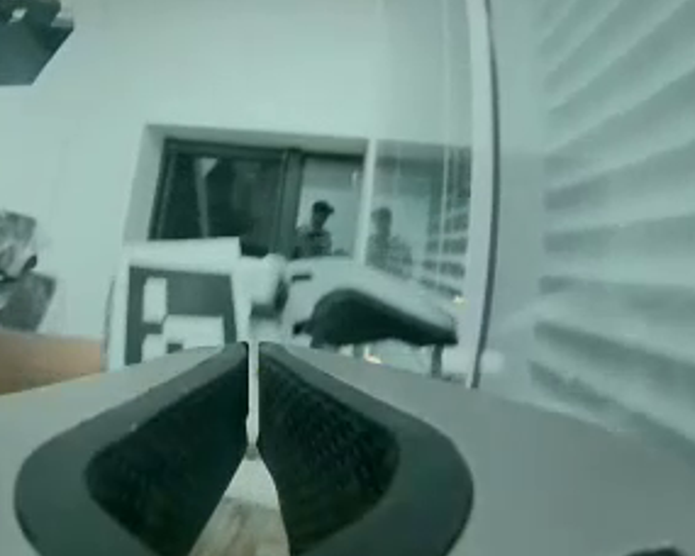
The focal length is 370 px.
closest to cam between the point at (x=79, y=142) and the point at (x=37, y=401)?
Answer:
The point at (x=37, y=401)
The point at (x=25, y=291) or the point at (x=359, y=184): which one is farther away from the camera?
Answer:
The point at (x=359, y=184)
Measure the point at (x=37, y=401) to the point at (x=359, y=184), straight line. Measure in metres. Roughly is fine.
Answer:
1.7m
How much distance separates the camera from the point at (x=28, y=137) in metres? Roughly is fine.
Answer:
1.5m
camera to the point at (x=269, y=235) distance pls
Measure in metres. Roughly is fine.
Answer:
1.8m
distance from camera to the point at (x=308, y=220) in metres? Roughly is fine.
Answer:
1.8m
